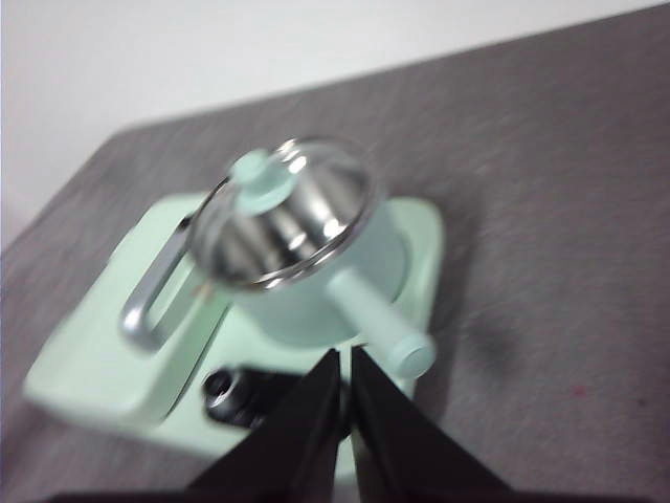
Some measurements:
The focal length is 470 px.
For alignment with the steamer located at (324, 288), the direction of travel is left.
In the gripper's forward direction, the gap from the tips to the steamer located at (324, 288) measures 0.18 m.
